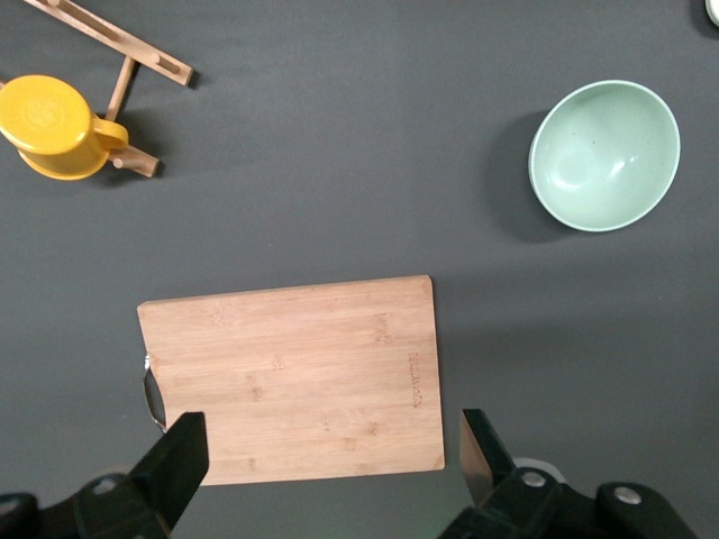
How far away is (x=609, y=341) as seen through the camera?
49.4 centimetres

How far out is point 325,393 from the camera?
50.5 centimetres

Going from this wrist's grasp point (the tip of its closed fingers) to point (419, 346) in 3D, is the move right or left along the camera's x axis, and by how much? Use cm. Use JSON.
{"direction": "right", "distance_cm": 7.4}

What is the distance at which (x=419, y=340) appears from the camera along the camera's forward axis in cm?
48.5

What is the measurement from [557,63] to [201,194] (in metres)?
0.392

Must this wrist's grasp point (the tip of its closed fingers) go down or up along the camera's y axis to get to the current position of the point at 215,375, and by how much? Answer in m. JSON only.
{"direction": "down", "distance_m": 0.056}

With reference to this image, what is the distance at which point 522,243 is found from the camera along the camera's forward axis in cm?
47.2

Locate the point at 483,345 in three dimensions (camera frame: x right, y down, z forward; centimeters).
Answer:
(13.9, 8.1, 49.9)

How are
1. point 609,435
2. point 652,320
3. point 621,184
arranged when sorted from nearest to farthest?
point 621,184 < point 652,320 < point 609,435

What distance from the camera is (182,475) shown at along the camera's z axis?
0.425 ft

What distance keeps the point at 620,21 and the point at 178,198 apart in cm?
48.4

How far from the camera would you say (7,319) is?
511mm

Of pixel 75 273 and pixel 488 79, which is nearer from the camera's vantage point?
pixel 488 79

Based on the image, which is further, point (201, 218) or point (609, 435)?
point (609, 435)

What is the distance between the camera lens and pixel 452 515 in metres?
0.552

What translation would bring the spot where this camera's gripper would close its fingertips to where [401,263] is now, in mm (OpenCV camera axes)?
(53, -74, 317)

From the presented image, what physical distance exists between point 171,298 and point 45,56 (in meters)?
0.278

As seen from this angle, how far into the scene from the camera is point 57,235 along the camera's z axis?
48.6 centimetres

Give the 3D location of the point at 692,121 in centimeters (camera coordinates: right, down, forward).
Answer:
(33.5, -15.5, 43.9)

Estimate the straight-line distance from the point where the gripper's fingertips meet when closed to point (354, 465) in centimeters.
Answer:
39.9

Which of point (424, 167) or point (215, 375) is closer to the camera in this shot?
point (424, 167)

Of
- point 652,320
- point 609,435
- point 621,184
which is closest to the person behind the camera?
point 621,184

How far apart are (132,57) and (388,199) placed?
287 mm

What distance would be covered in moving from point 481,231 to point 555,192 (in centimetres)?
8.4

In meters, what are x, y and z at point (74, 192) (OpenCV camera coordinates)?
(-0.317, -0.090, 0.475)

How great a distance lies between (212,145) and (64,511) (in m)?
0.415

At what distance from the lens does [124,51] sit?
416 millimetres
